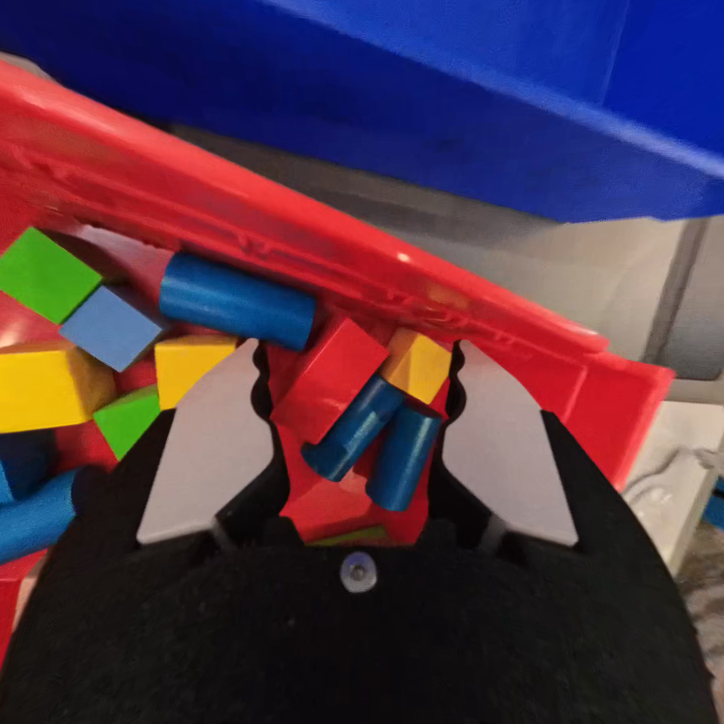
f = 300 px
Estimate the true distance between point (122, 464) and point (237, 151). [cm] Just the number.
14.1
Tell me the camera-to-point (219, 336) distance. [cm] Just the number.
14.6
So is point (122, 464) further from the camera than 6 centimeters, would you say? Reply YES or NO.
YES.
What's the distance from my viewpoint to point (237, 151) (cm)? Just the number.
14.1
